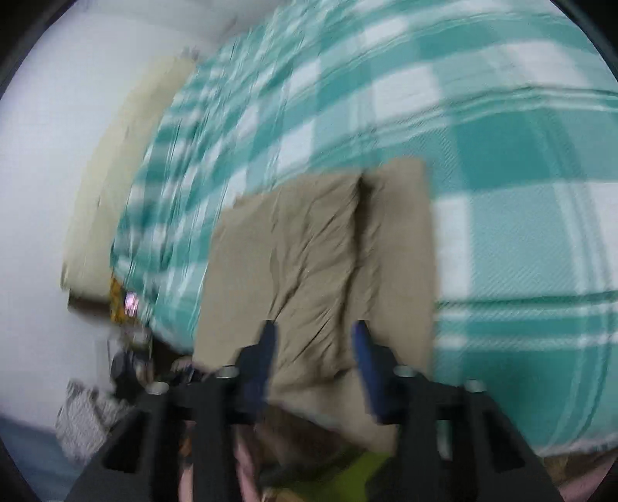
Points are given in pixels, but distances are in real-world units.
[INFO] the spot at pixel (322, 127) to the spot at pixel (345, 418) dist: 12 inches
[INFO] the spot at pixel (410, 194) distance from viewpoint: 7 inches
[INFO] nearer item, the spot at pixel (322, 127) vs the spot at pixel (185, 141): the spot at pixel (322, 127)
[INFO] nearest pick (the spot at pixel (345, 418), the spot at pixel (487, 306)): the spot at pixel (487, 306)
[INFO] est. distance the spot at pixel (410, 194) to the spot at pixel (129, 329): 45 inches
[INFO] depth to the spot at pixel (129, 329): 31 inches
